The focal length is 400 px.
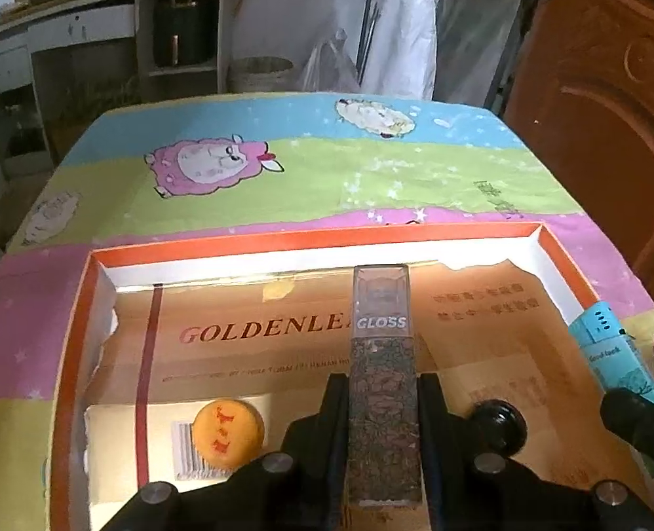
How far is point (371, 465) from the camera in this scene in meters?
0.098

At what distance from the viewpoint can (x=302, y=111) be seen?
0.437 meters

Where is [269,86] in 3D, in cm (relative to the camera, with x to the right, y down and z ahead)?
(-25.5, -73.0, 152.5)

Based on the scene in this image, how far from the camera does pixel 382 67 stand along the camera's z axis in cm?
126.8

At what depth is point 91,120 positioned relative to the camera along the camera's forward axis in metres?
1.419

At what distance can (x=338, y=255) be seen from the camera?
0.246 m

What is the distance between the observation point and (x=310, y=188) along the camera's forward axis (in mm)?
324

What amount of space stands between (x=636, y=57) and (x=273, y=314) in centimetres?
72.9

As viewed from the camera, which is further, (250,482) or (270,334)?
(270,334)

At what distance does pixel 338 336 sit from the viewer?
0.703ft

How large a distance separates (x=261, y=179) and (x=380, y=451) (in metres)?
0.270

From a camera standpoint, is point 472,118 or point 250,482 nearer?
point 250,482

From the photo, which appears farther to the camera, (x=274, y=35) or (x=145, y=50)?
(x=274, y=35)

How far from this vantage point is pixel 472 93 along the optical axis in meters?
1.275

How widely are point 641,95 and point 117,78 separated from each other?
1810 mm

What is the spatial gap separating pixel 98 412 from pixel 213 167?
0.236 metres

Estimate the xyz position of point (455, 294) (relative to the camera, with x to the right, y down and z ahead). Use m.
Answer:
(0.080, 0.018, 0.244)

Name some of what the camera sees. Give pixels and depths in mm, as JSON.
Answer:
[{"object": "GLOSS tube", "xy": [384, 381], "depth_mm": 111}, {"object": "orange cap", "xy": [228, 430], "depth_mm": 157}, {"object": "shallow orange-rimmed box", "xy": [318, 238], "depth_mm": 237}]
